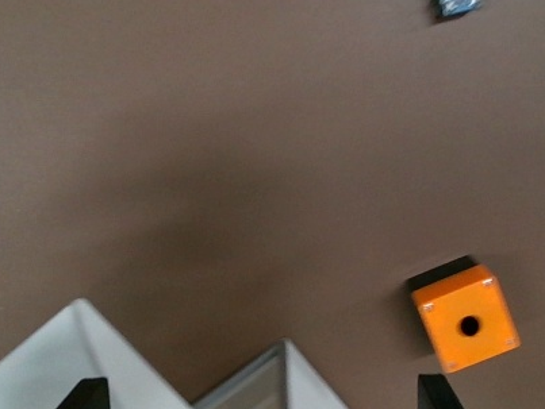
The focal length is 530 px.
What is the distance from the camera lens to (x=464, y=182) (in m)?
0.509

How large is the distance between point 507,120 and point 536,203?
0.090 metres

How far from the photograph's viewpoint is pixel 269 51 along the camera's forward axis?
0.489 metres

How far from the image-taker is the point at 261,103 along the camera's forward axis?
0.500 metres

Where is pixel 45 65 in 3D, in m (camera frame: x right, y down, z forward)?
(-0.214, -0.132, 0.500)

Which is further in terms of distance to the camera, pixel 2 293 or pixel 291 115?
pixel 2 293

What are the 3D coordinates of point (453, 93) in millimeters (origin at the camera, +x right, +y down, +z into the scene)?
(173, -106, 489)

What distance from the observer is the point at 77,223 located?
536mm

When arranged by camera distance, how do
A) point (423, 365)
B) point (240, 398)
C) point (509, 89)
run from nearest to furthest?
point (509, 89) → point (240, 398) → point (423, 365)

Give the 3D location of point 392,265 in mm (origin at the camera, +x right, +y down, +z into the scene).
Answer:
(124, 62, 532)

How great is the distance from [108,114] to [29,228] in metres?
0.145

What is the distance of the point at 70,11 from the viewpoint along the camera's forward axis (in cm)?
48.8

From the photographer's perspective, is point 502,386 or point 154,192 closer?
point 154,192

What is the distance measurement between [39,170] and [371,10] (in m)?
0.355

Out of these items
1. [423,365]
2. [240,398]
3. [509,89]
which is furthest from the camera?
[423,365]

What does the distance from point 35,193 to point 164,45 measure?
7.73 inches

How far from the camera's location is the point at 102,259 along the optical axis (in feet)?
1.786

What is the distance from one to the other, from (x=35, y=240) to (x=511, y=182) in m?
0.482

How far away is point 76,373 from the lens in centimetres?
31.7

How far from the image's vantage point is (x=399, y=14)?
1.558ft

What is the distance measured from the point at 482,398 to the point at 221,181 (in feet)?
1.212

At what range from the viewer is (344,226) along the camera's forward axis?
0.525 m

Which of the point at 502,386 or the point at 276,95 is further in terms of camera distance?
the point at 502,386
